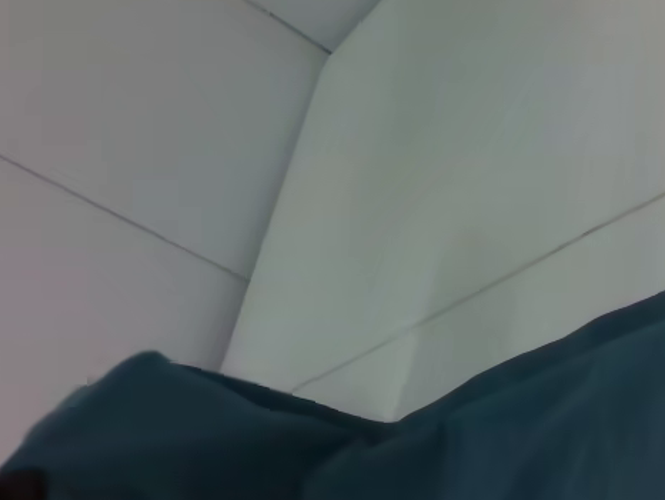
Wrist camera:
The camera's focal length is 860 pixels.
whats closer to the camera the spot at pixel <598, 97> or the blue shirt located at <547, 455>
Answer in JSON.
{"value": "blue shirt located at <547, 455>"}
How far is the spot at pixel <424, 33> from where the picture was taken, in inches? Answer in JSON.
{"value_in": 35.8}
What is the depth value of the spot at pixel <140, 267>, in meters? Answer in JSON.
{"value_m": 1.005}
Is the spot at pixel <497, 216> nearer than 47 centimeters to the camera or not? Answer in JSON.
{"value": false}
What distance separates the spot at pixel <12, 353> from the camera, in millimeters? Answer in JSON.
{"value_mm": 907}
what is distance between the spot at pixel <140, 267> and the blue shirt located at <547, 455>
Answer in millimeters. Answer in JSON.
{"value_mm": 672}
